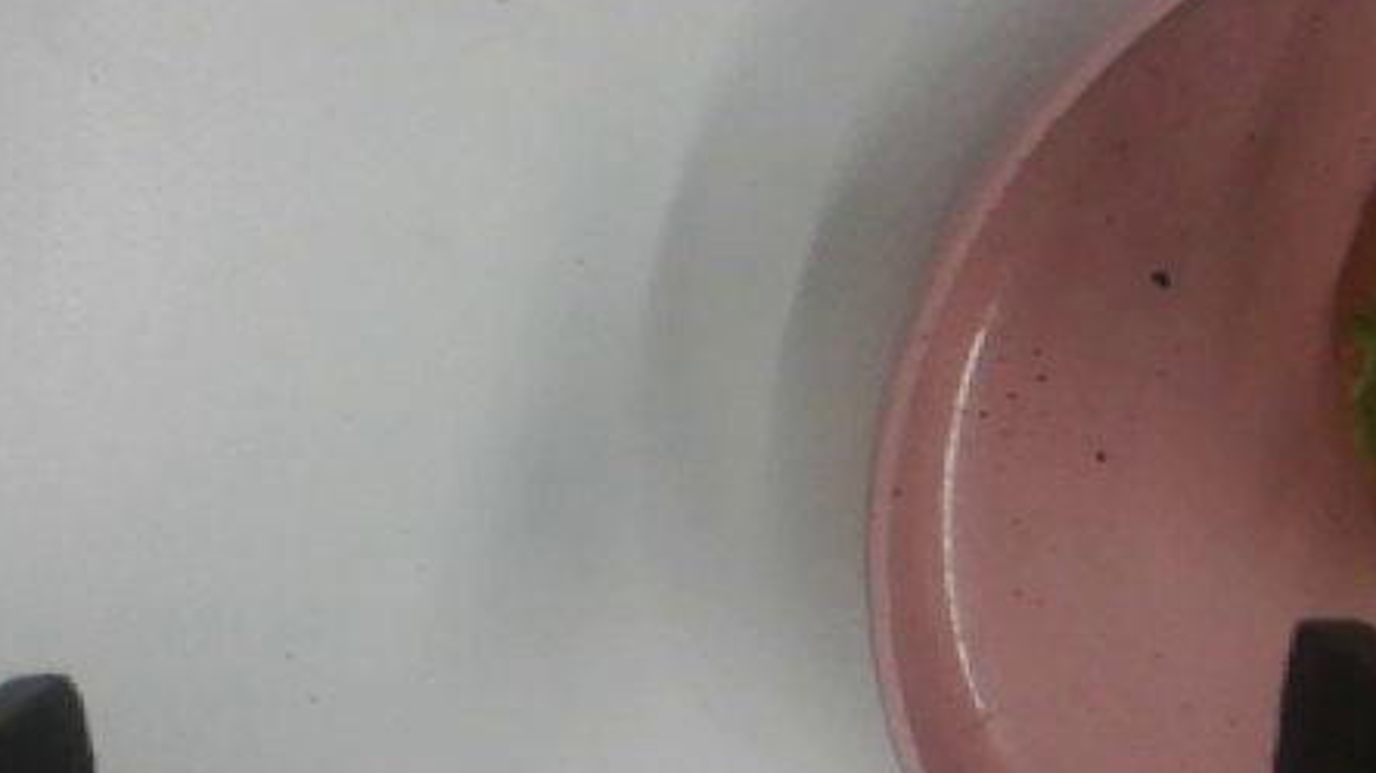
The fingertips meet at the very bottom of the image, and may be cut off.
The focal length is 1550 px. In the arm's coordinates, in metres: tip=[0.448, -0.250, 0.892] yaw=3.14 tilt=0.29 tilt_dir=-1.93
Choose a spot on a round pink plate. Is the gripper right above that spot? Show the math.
Round pink plate: at (1129, 597)
Spot straight below the gripper: (556, 470)
Error right in the image ≈ 0.094 m
Error up in the image ≈ -0.022 m
Image right, in the arm's axes = (cos(yaw), sin(yaw)) = (cos(3.14), sin(3.14)) = (-1.000, 0.002)
Image up, in the arm's axes = (-sin(yaw), cos(yaw)) = (-0.002, -1.000)
Move = error right × image right + error up × image up = 0.094 × (-1.000, 0.002) + (-0.022) × (-0.002, -1.000) = (-0.094, 0.022) m
Goal = tip + move = (0.448, -0.250) + (-0.094, 0.022) = (0.354, -0.228) m
Length of the move = √((-0.094)² + 0.022²) = 0.097 m
Lined up (within 0.02 m)? 0.097 ≥ 0.02, so no
